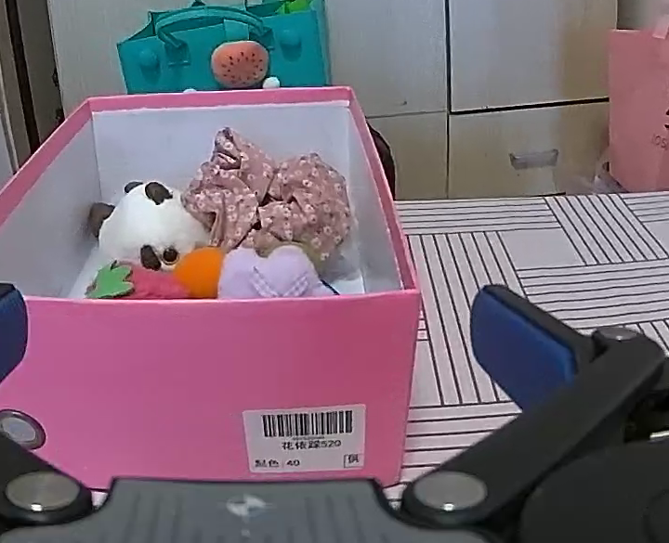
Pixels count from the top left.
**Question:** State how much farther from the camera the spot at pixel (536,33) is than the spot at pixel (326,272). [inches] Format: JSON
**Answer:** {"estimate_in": 28.2}

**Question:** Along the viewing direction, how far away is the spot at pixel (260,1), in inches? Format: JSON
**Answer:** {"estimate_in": 42.5}

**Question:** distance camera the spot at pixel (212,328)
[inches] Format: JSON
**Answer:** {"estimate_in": 10.1}

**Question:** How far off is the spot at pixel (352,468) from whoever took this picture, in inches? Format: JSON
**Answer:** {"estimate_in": 11.9}

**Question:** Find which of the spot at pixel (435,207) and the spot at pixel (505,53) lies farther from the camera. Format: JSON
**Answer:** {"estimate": "spot at pixel (505,53)"}

